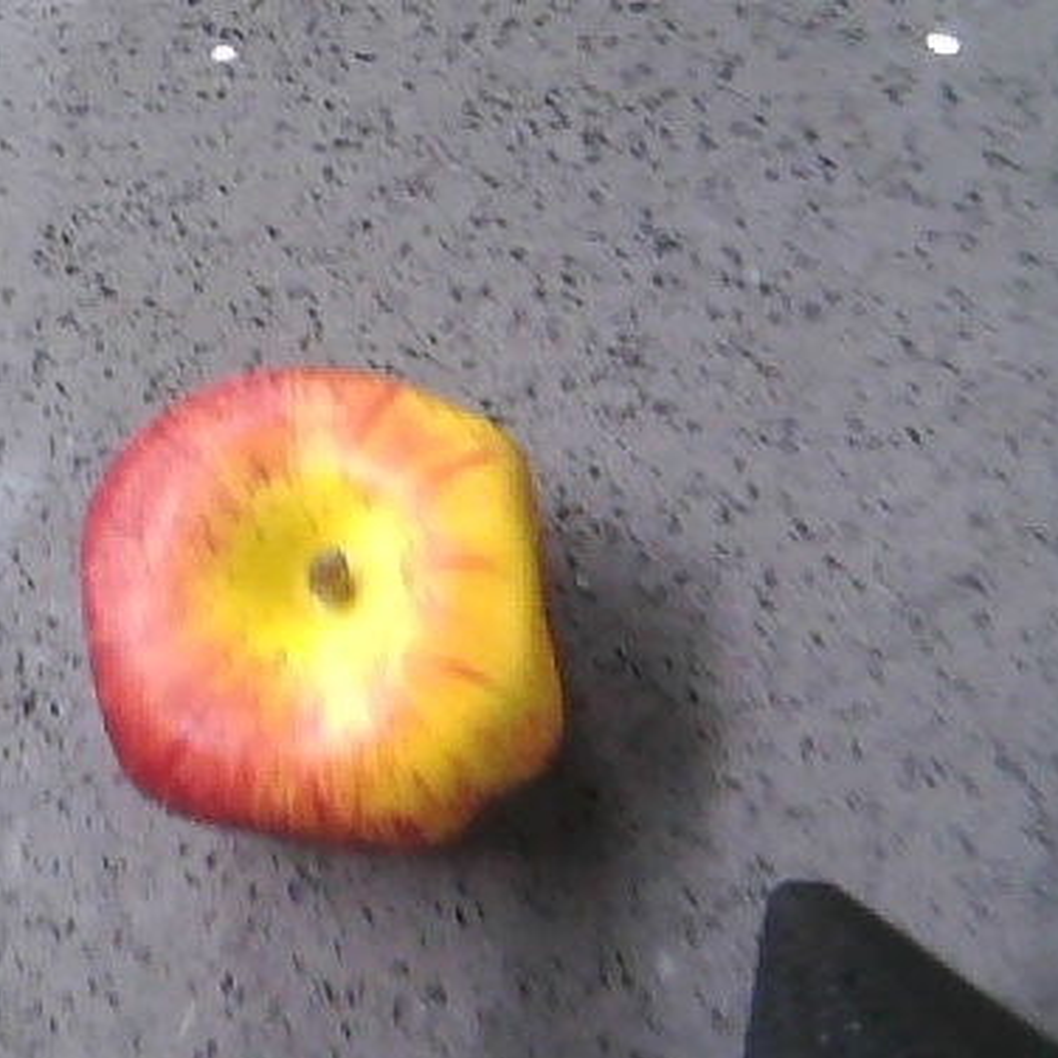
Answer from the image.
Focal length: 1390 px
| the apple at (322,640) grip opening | 6cm. |
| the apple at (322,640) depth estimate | 18cm. |
